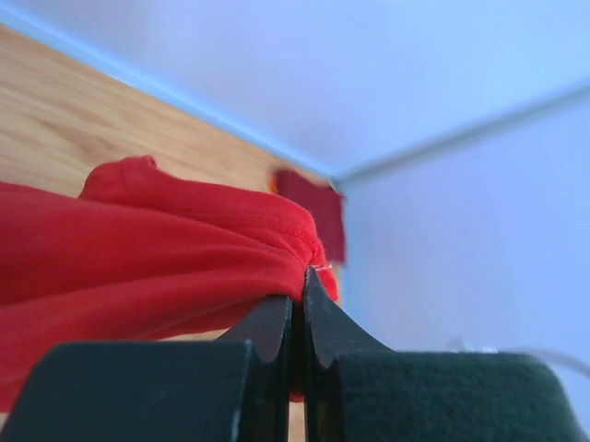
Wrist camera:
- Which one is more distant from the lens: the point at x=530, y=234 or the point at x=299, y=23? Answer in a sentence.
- I'd go with the point at x=530, y=234.
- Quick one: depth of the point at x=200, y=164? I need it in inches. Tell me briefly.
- Around 29.4 inches.
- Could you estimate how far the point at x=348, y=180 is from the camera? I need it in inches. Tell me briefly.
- Close to 45.0 inches.
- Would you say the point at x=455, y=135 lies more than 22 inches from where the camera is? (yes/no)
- Yes
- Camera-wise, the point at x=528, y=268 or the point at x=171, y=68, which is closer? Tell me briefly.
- Looks like the point at x=171, y=68.
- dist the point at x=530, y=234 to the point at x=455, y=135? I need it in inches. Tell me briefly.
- Somewhere around 12.1 inches.
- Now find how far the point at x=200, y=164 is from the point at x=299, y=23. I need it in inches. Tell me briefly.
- Somewhere around 13.1 inches.
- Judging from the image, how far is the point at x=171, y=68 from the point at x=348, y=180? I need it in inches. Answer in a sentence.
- It comes to 24.8 inches.
